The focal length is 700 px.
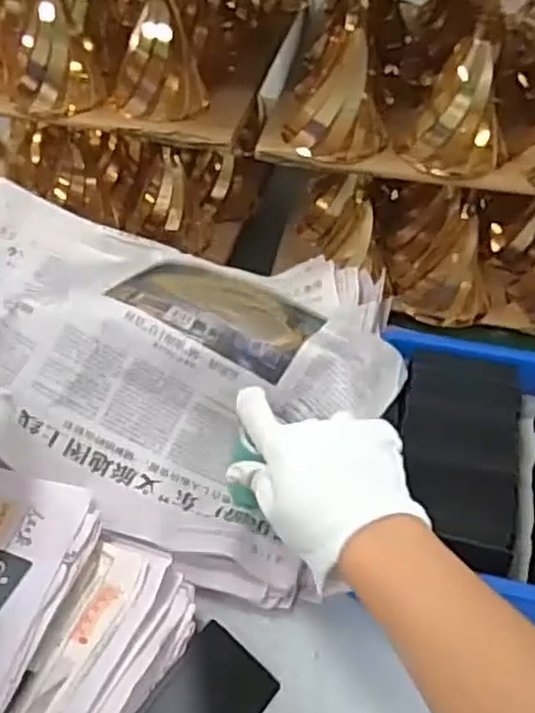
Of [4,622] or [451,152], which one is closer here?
[4,622]

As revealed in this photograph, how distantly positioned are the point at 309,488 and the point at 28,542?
0.551 feet

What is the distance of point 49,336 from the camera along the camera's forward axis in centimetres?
51.6

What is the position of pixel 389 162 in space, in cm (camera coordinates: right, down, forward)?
(10.5, -16.8, 64.4)

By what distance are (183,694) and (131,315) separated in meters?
0.267

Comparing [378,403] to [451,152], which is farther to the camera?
[451,152]

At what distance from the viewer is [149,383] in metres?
0.524

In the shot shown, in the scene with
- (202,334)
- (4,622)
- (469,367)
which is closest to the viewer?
(4,622)

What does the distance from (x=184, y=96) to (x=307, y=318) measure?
0.262 m

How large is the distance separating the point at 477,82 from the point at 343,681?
19.02 inches

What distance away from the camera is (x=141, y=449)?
52.1 centimetres

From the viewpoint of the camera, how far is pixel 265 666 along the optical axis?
42.8cm

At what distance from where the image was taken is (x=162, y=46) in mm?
652

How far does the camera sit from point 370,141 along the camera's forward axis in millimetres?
648

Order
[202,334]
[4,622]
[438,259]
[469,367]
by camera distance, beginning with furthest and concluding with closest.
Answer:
[438,259] > [469,367] > [202,334] > [4,622]

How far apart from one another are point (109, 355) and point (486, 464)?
0.939ft

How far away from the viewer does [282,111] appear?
69.3 cm

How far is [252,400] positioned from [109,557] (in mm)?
145

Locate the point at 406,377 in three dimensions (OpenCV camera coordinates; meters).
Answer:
(0.108, 0.018, 0.558)

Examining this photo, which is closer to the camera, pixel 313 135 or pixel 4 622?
pixel 4 622

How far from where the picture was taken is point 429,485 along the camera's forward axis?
0.493 meters

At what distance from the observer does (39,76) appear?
0.656m

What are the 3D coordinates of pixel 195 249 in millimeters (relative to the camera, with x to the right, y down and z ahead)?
(-78, -112, 758)
